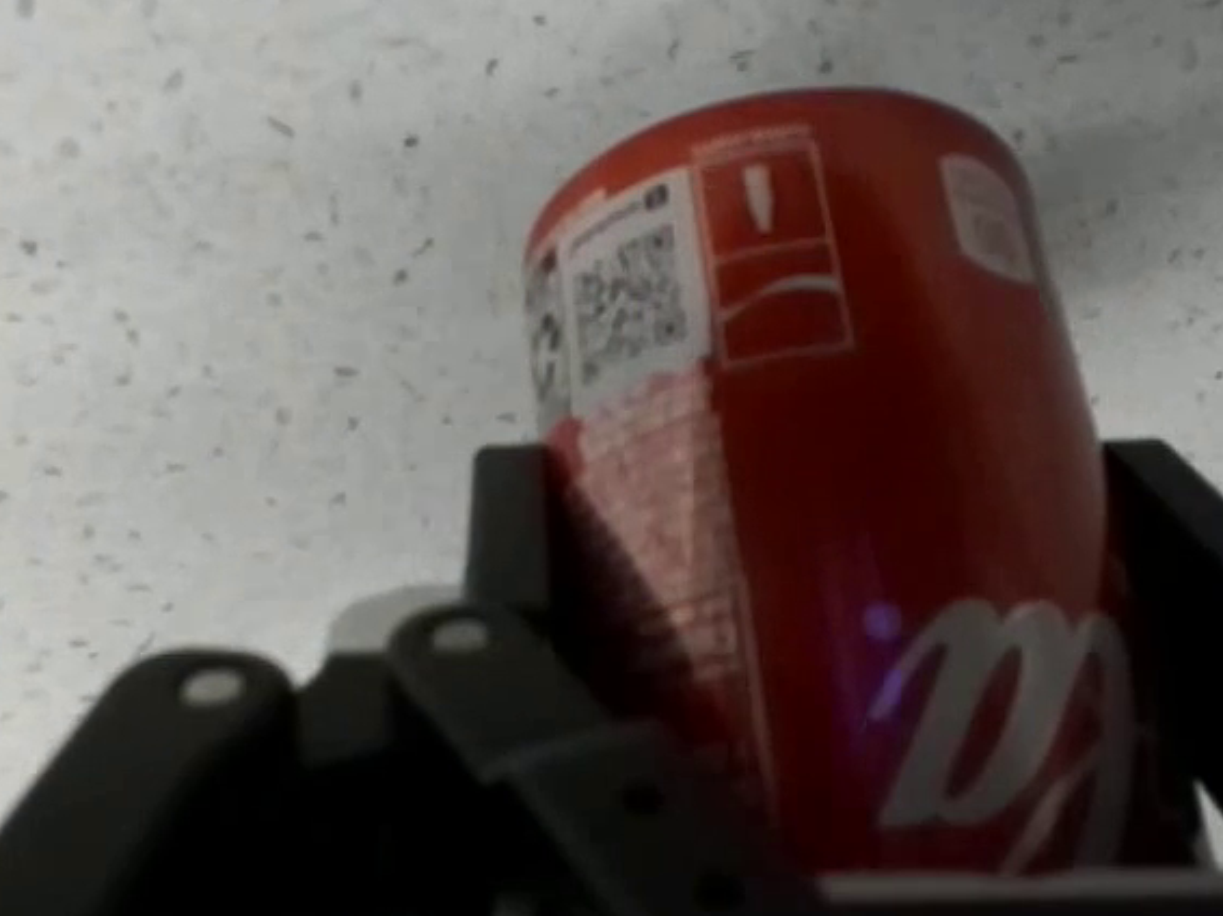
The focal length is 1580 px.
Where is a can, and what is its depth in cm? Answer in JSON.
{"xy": [865, 396], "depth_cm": 14.1}
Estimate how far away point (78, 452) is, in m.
0.242
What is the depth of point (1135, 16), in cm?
21.6
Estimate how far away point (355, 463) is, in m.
0.252
